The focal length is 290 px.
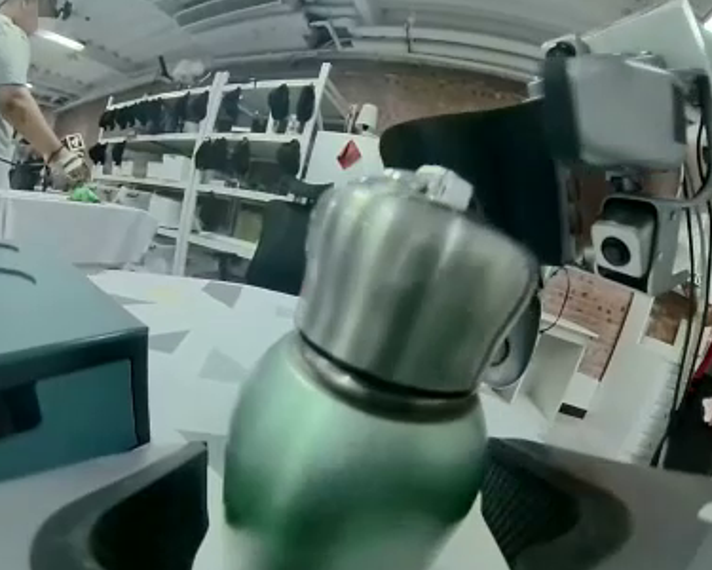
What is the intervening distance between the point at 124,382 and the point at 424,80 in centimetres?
287.6

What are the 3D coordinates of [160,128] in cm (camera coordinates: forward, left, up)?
(225.1, 185.1, 152.7)

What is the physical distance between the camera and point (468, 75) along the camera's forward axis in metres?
2.100

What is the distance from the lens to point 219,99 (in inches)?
78.48

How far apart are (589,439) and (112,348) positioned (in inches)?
105.32

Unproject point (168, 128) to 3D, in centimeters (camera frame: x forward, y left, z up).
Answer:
(222.6, 174.0, 149.1)

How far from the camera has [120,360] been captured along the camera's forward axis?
0.354ft

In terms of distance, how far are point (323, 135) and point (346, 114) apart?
0.646 meters

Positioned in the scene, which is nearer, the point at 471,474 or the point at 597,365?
the point at 471,474

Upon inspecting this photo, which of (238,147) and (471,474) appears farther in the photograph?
(238,147)

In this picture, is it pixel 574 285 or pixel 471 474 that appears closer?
pixel 471 474

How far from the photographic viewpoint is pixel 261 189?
2.112m

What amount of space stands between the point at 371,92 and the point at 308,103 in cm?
87.8

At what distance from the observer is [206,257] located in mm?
2312

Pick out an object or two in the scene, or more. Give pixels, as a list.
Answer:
- steel lid (411, 272)
- travel cup (344, 472)

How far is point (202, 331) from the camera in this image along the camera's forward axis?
278 mm

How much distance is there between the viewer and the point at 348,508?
2.56 inches

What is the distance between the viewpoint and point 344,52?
7.374 ft
